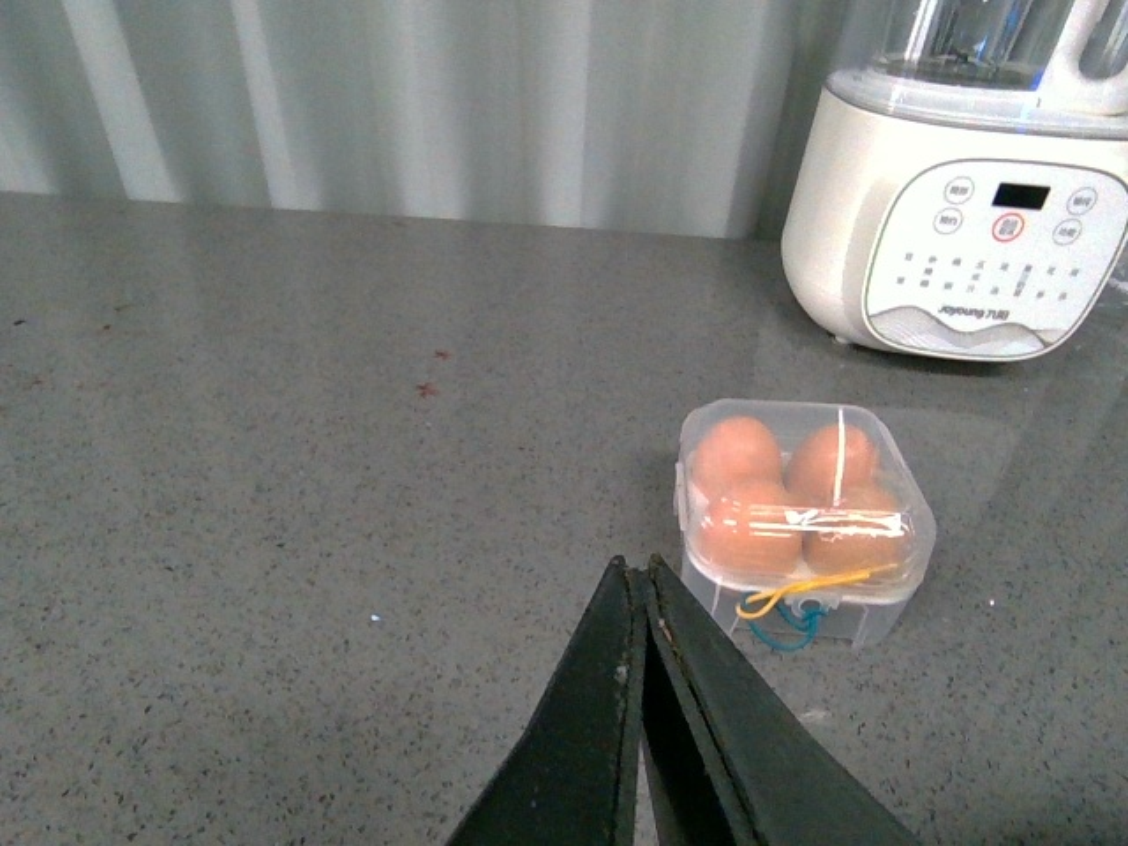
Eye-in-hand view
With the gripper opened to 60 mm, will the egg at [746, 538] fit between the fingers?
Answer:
Yep
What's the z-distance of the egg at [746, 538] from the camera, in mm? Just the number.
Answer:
286
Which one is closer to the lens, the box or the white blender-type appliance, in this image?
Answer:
box
